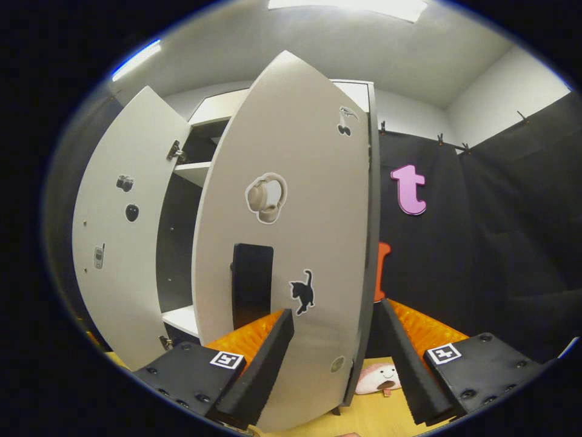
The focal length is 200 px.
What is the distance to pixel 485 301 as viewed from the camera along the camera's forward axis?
499mm

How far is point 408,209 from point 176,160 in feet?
3.303

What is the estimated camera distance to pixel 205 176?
50.8 cm

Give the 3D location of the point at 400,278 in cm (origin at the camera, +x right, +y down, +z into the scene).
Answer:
(52.2, 33.9, 79.4)

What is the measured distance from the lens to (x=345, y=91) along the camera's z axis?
40.5 cm

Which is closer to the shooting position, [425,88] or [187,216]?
[187,216]

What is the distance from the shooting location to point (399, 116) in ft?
4.563

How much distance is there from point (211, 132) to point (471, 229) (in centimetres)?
127.8

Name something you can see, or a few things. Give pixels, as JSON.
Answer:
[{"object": "pink plush toy", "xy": [379, 377]}]

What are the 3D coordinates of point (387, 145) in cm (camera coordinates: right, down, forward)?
(52.8, -48.3, 93.3)

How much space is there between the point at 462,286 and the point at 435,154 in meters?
0.888

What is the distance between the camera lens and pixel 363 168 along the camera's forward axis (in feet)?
1.056

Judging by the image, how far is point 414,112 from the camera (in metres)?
1.383

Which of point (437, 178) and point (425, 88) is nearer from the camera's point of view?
point (437, 178)

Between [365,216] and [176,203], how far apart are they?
1.687 ft

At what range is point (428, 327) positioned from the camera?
0.252ft

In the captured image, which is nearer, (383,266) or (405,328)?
(405,328)

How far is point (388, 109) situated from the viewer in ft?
4.663
